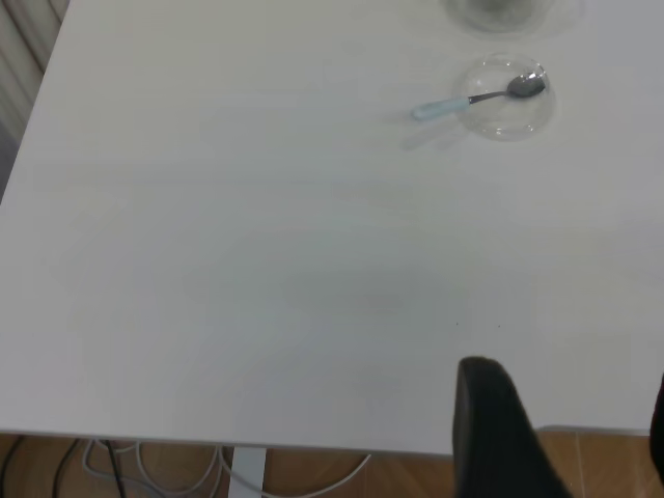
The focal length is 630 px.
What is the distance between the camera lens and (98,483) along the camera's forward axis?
1193 mm

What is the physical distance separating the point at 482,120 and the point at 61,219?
36.7 cm

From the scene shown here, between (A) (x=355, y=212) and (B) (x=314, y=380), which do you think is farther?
(A) (x=355, y=212)

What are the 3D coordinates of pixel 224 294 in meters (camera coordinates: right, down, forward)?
(-0.089, 0.030, 0.497)

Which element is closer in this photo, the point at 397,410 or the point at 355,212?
the point at 397,410

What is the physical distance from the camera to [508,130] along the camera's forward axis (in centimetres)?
55.7

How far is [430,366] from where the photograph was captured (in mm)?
469

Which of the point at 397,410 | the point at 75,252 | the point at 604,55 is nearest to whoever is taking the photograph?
the point at 397,410

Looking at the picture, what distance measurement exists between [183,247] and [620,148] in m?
0.377

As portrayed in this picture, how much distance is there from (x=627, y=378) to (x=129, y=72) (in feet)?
1.623

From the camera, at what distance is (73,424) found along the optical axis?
45.6 cm

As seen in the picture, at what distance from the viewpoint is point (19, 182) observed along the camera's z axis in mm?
543

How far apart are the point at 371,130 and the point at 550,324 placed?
0.732 ft

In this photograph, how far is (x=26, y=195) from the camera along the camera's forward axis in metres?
0.538

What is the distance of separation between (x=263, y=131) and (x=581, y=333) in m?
0.312

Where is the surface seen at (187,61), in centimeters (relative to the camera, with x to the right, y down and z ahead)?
(-14.1, -18.2, 59.6)

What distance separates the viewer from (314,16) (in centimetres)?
61.9

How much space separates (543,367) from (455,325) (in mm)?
69

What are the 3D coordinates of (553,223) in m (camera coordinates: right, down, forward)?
(0.174, -0.027, 0.518)

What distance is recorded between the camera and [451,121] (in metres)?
0.563

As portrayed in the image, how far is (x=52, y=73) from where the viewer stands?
0.592 m

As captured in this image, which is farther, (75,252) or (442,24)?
(442,24)

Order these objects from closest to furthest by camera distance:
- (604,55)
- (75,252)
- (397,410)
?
1. (397,410)
2. (75,252)
3. (604,55)
